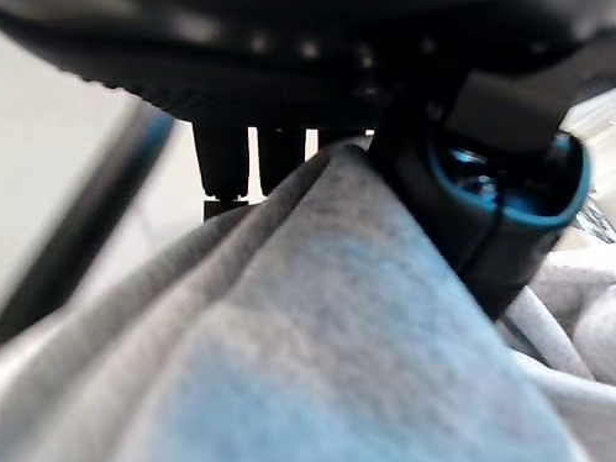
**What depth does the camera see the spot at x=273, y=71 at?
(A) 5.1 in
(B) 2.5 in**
B

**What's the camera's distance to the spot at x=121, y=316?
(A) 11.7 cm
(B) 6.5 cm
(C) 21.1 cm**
B

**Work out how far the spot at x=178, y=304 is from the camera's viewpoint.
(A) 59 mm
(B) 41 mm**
A

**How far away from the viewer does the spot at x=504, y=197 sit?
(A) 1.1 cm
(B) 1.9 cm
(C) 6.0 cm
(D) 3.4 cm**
C

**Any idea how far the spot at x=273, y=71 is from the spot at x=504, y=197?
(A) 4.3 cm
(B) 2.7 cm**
A

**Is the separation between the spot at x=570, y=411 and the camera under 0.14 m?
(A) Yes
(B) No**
A

